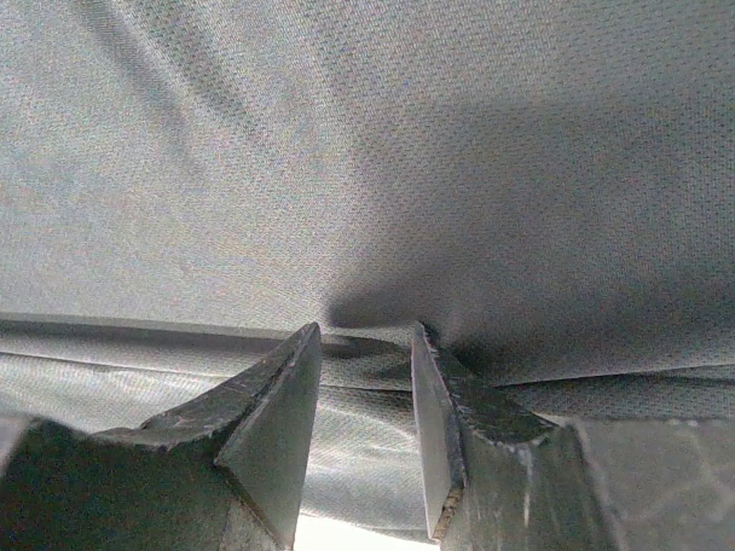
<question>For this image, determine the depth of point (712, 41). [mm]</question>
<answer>83 millimetres</answer>
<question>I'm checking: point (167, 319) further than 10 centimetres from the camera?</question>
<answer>Yes</answer>
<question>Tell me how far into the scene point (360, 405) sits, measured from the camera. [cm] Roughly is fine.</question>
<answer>17 centimetres</answer>
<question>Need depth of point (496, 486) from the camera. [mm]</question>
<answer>48 millimetres</answer>
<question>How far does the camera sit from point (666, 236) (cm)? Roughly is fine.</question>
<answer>11 centimetres</answer>
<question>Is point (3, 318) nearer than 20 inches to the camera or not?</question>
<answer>Yes</answer>
